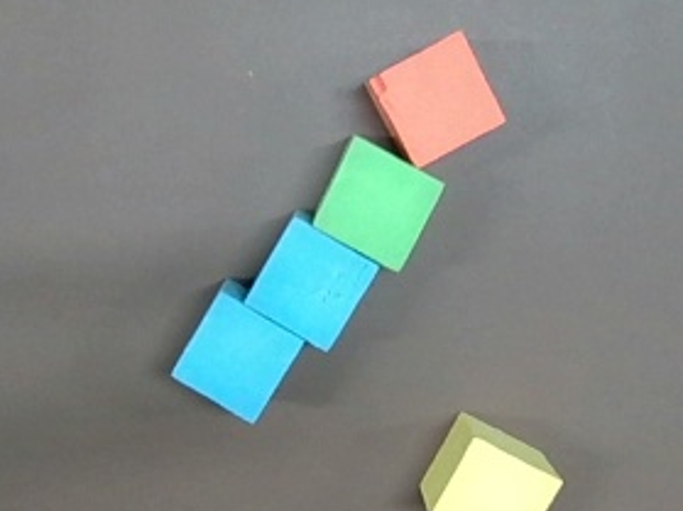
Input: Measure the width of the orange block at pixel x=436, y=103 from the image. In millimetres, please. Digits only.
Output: 63
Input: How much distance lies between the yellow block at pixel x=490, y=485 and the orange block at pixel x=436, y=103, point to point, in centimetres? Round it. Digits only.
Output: 23
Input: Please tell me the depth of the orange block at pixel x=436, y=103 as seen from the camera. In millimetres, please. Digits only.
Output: 542
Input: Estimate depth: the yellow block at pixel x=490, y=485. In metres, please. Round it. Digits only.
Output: 0.58
